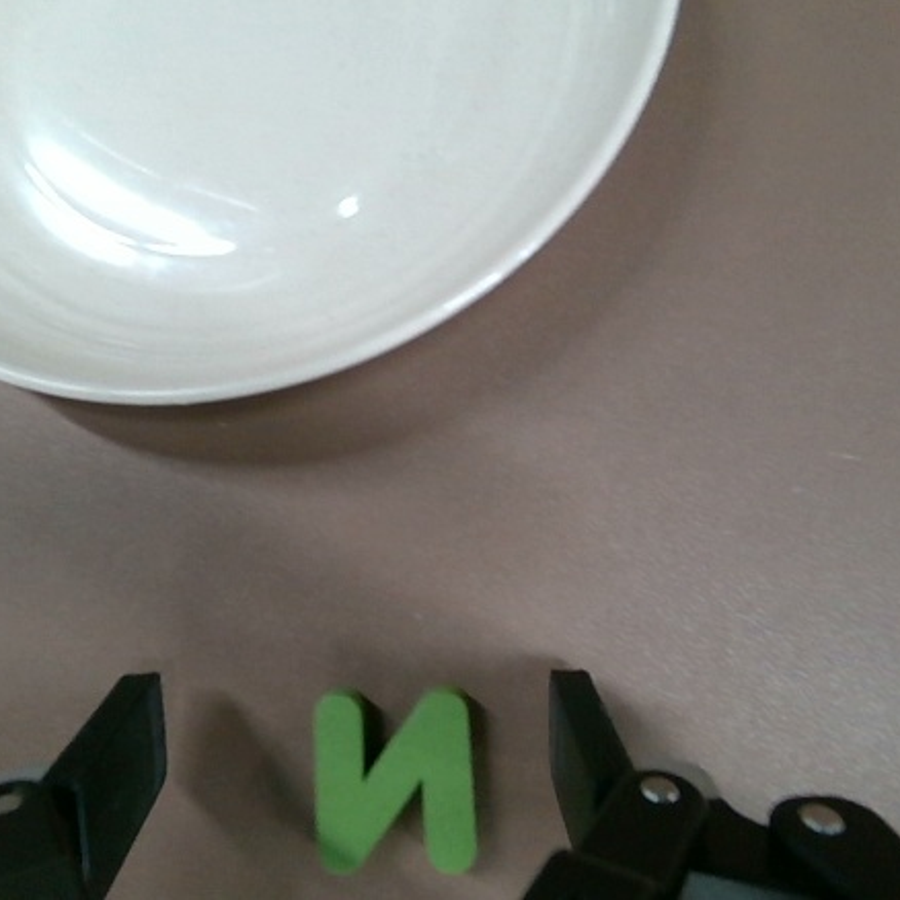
Compute the up-down displacement of the small green letter from the gripper's pointing axis in the end effector's frame. -> Down 1.0 cm.
So how far away from us is the small green letter in this picture? -> 14.9 cm.
